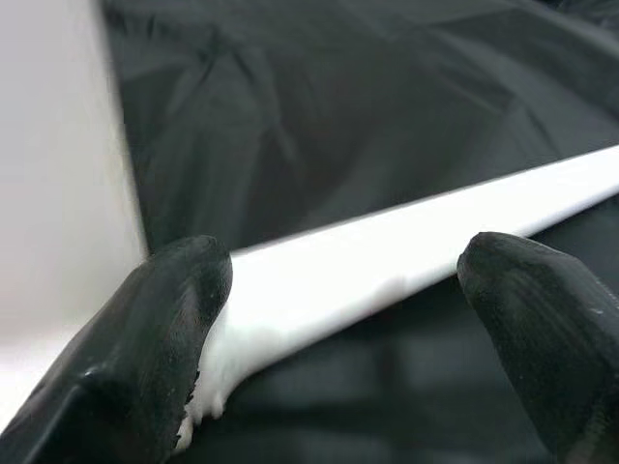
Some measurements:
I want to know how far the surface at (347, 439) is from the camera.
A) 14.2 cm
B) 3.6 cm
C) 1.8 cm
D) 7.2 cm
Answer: A
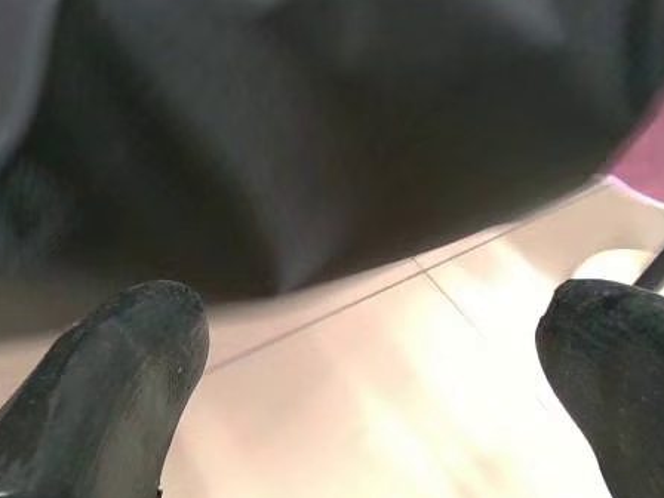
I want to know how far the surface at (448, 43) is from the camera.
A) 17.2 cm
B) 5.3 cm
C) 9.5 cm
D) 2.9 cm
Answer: A
